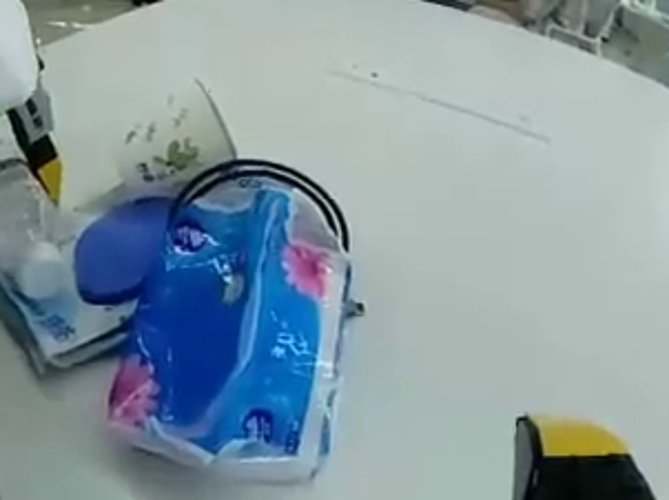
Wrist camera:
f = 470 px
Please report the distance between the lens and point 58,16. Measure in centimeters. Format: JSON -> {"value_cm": 303.3}
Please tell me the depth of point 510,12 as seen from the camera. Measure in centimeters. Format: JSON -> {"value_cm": 207.9}
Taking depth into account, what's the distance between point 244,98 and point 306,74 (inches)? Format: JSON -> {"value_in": 4.4}
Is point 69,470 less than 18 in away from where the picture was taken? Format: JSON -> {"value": true}
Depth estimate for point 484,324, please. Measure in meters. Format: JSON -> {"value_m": 0.299}
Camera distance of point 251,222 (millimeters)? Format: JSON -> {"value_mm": 230}
